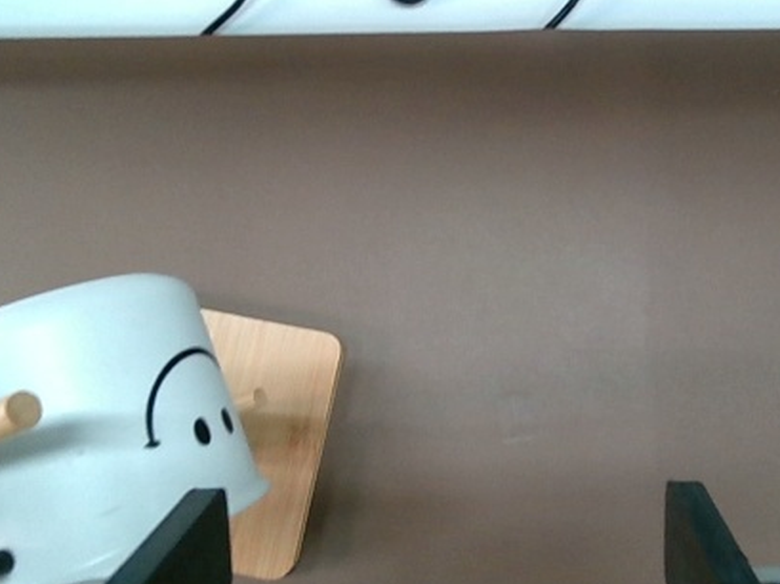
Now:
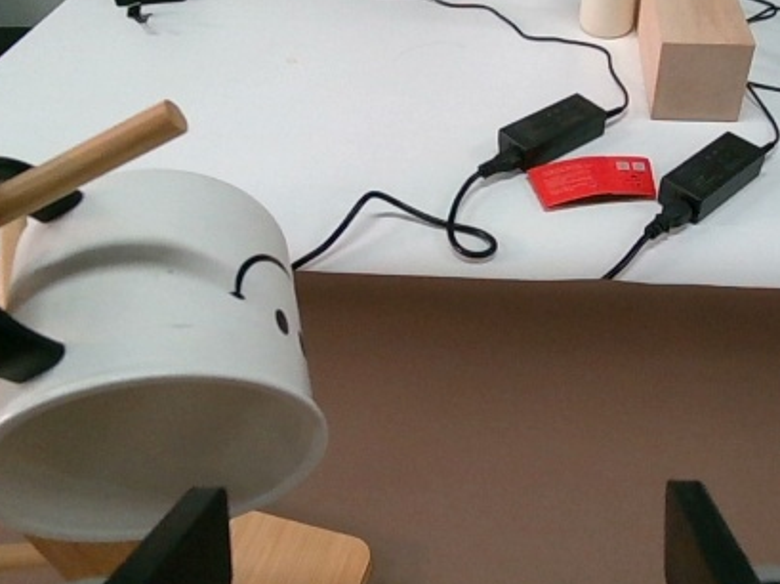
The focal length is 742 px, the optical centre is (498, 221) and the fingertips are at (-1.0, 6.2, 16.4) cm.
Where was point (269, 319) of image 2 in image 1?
[190, 442]
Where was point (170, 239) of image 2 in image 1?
[68, 413]
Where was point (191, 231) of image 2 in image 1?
[85, 393]
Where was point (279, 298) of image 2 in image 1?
[195, 403]
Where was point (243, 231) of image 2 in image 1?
[138, 353]
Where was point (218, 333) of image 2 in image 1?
[146, 501]
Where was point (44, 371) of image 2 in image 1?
[3, 576]
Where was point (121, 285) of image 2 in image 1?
[39, 480]
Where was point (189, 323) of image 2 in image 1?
[116, 505]
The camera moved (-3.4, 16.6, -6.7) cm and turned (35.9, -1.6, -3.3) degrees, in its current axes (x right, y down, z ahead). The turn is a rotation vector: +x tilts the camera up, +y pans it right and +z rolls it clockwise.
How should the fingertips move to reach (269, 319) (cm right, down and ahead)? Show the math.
In image 1: (190, 442)
Lens distortion: small
Without the rotation = (190, 442) rotated by (-35.9, 1.6, 3.3) degrees = (16, 1139)
Disparity in y = 1139 - 319 = 820 px
Pixels from centre = 1139 - 221 = 918 px
Depth = (focal length · move down - pixels from centre · move ahead) / disparity = (742 · 16.6 - 918 · (-6.7)) / 820 = (12317.2 - (-6150.6)) / 820 = 18467.8 / 820 = 22.5 cm
Right of the camera = (x - centre x) · depth / focal length = (269 - 498) · 22.5 / 742 = -6.9 cm
Down from the camera = (y - centre y) · depth / focal length = (319 - 221) · 22.5 / 742 = 3.0 cm
From the fingertips = (right, down, depth) - fingertips = (-6.9, 3.0, 22.5) - (-1.0, 6.2, 16.4) = (-5.9, -3.2, 6.1) cm
Between the fingers? no
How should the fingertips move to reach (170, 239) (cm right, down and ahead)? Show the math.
In image 1: (68, 413)
Lens distortion: small
Without the rotation = (68, 413) rotated by (-35.9, 1.6, 3.3) degrees = (-138, 1056)
Disparity in y = 1056 - 239 = 817 px
Pixels from centre = 1056 - 221 = 835 px
Depth = (focal length · move down - pixels from centre · move ahead) / disparity = (742 · 16.6 - 835 · (-6.7)) / 817 = (12317.2 - (-5594.5)) / 817 = 17911.7 / 817 = 21.9 cm
Right of the camera = (x - centre x) · depth / focal length = (170 - 498) · 21.9 / 742 = -9.7 cm
Down from the camera = (y - centre y) · depth / focal length = (239 - 221) · 21.9 / 742 = 0.5 cm
From the fingertips = (right, down, depth) - fingertips = (-9.7, 0.5, 21.9) - (-1.0, 6.2, 16.4) = (-8.7, -5.7, 5.5) cm
Between the fingers? no
